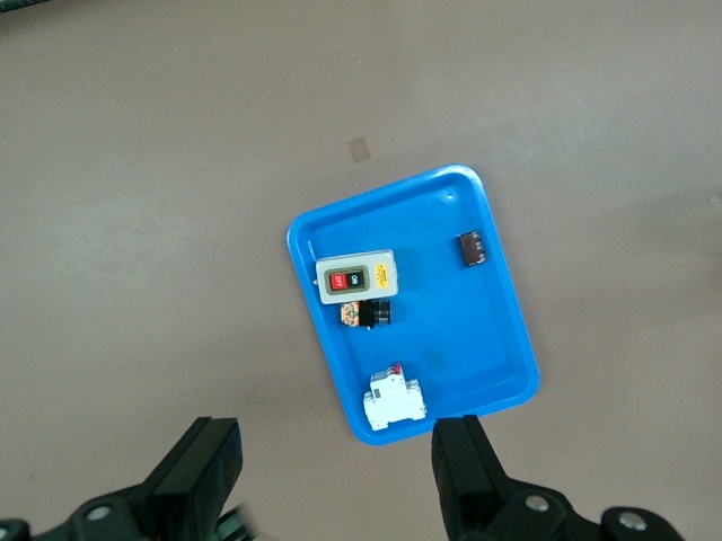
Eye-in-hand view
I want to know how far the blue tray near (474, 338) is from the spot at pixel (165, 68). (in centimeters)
55.8
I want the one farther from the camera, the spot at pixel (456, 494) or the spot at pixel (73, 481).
spot at pixel (73, 481)
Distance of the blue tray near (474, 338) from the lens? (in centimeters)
60.6
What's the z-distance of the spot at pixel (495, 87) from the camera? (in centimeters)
56.6
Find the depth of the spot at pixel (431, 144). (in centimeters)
57.8
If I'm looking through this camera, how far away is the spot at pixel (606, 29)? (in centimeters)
55.2
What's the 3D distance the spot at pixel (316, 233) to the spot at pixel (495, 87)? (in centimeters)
30.4
